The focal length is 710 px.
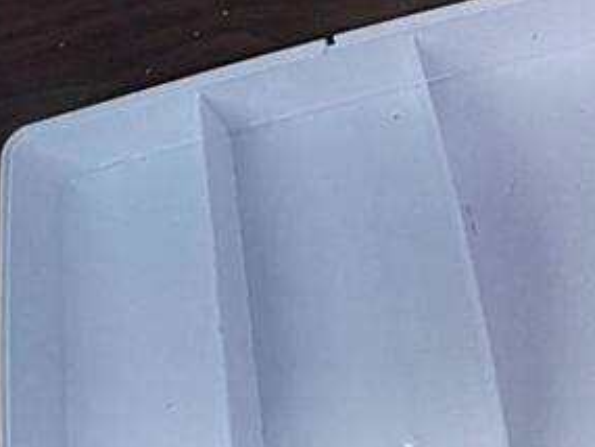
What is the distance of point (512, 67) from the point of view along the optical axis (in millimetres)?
261

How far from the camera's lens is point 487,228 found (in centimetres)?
24.3

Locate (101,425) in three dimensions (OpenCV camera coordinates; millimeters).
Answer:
(-73, 77, 253)

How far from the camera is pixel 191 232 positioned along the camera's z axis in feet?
0.891

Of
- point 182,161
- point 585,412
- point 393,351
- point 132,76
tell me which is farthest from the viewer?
point 132,76

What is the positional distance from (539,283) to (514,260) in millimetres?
12

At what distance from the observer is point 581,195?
23.8 centimetres

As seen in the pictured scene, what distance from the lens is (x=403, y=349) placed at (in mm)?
236

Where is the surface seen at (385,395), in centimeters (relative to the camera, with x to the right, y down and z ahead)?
(3.0, 5.7, 23.2)

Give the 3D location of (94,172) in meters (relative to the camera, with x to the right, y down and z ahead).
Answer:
(-0.086, -0.021, 0.291)

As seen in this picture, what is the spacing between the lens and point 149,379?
255 mm

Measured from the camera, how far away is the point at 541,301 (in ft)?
0.754

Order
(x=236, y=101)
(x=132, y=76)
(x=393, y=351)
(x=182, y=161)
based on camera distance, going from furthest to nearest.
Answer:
(x=132, y=76) → (x=182, y=161) → (x=236, y=101) → (x=393, y=351)

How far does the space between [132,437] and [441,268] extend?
127 millimetres

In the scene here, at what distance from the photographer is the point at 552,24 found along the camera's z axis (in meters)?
0.242

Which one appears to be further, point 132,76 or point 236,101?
point 132,76

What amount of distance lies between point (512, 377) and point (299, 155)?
0.114 metres

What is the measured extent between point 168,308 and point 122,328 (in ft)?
0.067

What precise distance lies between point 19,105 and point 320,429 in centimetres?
21.2

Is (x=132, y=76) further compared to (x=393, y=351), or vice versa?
(x=132, y=76)

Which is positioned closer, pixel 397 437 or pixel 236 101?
pixel 397 437

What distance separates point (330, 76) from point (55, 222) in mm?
127

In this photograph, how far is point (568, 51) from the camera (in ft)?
0.841
